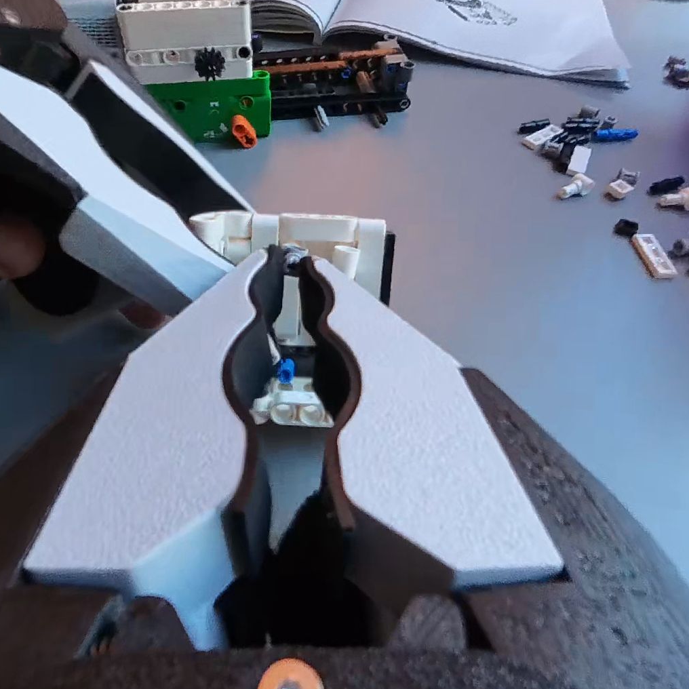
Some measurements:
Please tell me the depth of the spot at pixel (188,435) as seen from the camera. around 81 millimetres
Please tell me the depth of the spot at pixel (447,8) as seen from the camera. around 372 millimetres
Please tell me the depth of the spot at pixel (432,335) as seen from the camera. around 204 millimetres
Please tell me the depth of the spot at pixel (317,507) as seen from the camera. around 159 millimetres
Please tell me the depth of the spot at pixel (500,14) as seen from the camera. around 383 millimetres
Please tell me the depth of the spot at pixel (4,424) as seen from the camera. around 164 millimetres
